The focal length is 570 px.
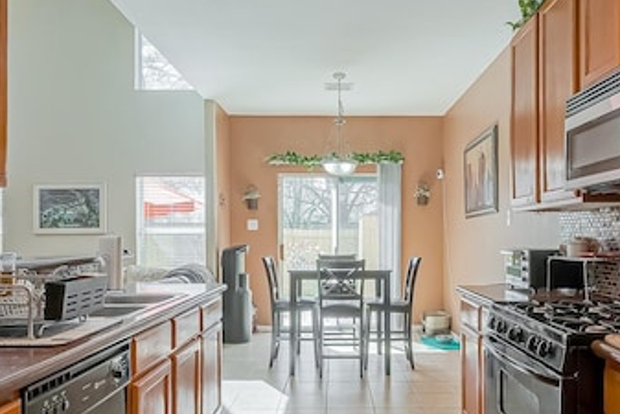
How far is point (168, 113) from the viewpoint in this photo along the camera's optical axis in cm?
697

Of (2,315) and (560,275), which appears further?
(560,275)

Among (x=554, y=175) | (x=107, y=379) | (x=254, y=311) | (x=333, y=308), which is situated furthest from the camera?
(x=254, y=311)

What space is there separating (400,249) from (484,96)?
8.13 feet

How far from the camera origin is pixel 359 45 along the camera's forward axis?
4315mm

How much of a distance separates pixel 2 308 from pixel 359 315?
326cm

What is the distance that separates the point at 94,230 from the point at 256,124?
2.30m

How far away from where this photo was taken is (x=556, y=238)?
339cm

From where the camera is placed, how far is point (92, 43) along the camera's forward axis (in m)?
7.08

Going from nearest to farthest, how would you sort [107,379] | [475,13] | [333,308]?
[107,379] → [475,13] → [333,308]

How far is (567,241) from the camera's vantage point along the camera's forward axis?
3.08 m

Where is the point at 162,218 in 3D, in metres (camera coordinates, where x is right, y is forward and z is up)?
(-1.73, 6.94, -0.12)

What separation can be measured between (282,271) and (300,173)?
124 cm

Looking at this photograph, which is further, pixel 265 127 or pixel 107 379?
pixel 265 127

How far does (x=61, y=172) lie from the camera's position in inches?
277

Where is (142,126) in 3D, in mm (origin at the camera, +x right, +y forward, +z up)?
(-1988, 6975, 978)

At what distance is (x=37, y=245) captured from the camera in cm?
703

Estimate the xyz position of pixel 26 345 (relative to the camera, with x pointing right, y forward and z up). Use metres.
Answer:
(-0.78, 1.64, -0.38)

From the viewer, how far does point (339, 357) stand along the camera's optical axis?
16.1 ft

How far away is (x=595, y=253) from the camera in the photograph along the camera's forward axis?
2.69 metres

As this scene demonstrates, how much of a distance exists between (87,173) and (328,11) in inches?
176

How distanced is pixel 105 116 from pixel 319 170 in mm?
2642

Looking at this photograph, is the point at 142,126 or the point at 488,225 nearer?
the point at 488,225
